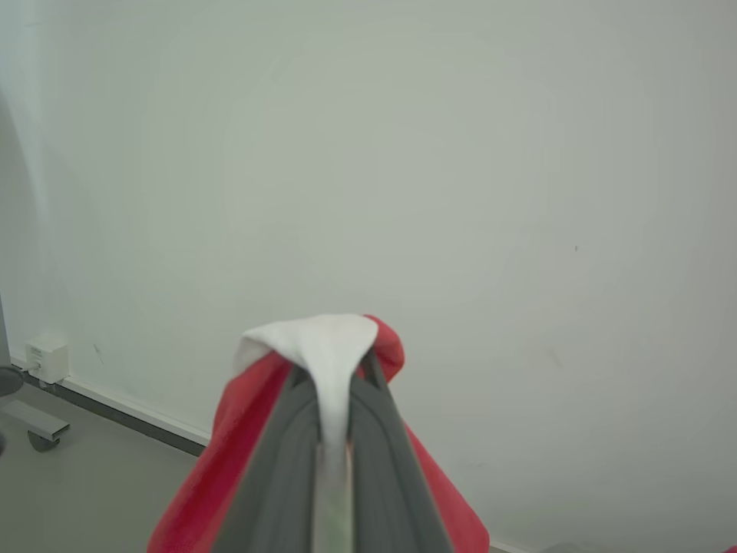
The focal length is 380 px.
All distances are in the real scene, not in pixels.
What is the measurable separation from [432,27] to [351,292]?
0.385 meters

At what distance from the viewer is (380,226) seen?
58.8 centimetres

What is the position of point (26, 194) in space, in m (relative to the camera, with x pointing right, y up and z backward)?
(-0.765, 0.186, -0.776)

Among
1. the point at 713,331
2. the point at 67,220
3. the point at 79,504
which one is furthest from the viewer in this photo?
the point at 67,220

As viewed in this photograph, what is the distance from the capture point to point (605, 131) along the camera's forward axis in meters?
0.491

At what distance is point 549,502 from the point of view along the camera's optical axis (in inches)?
23.72

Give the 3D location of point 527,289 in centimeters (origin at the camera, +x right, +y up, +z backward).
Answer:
(22.5, -1.8, -55.1)

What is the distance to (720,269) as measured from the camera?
0.485 metres

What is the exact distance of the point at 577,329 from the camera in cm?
54.2

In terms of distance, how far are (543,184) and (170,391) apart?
0.805 m

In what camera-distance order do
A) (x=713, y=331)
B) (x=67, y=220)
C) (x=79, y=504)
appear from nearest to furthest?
(x=713, y=331)
(x=79, y=504)
(x=67, y=220)

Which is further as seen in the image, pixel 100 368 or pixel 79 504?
pixel 100 368

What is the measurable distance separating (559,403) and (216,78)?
0.742 m

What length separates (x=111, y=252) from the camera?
0.741 metres

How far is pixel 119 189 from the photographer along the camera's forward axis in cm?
70.5

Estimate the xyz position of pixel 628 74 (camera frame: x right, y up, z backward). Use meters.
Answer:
(0.310, 0.242, -0.474)

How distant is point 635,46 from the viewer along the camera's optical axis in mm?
466

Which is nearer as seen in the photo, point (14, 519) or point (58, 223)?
point (14, 519)

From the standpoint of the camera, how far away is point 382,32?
0.533 meters

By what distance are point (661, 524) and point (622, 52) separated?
67.6 cm

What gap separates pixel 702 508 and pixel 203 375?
0.882 metres

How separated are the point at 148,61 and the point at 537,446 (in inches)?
35.86

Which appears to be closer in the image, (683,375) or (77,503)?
(683,375)
